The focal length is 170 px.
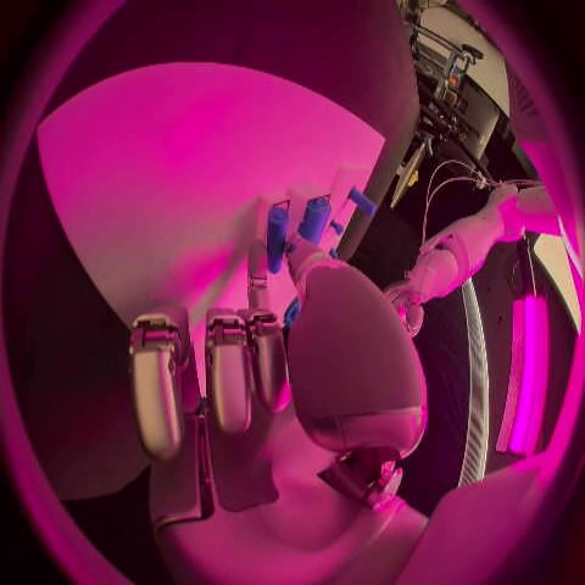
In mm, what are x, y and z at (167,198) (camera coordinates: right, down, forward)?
(-61, -37, 64)

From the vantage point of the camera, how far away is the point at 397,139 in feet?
0.947

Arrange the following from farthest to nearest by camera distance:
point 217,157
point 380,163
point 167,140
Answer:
point 380,163
point 217,157
point 167,140

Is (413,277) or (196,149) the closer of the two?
(196,149)

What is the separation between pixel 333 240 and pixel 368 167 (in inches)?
5.23

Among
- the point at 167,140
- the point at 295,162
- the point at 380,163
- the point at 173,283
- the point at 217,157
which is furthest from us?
the point at 380,163

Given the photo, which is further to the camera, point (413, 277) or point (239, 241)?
point (413, 277)

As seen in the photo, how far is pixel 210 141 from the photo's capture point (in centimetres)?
6.4

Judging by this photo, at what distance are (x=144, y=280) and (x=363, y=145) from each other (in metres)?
0.272

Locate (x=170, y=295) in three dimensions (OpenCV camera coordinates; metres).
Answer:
(-0.083, 0.003, 0.097)

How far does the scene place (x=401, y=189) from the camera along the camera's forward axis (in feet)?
4.268

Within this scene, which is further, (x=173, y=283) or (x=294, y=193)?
(x=294, y=193)

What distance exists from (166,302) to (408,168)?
1787 mm

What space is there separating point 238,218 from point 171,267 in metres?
0.053

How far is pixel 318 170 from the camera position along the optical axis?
14.7 centimetres

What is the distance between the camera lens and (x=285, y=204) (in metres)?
0.121

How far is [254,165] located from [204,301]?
96mm

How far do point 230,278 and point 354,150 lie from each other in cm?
19.5

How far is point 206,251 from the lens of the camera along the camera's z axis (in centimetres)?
10.4

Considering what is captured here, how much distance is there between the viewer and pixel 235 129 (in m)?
0.070

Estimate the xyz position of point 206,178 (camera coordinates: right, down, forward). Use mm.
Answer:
(-45, -49, 75)

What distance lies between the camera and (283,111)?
81mm

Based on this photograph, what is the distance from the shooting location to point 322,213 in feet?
0.445
